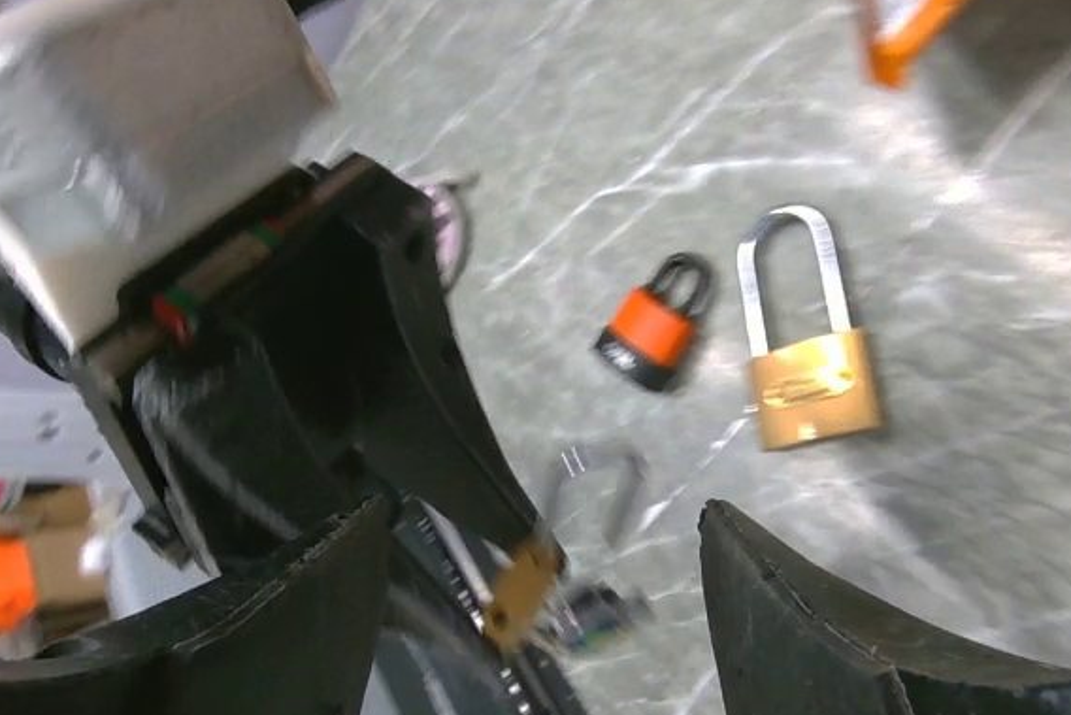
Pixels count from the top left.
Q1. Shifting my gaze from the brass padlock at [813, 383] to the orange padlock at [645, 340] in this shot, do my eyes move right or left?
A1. left

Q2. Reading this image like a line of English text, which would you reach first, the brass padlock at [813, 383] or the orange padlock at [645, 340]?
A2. the orange padlock

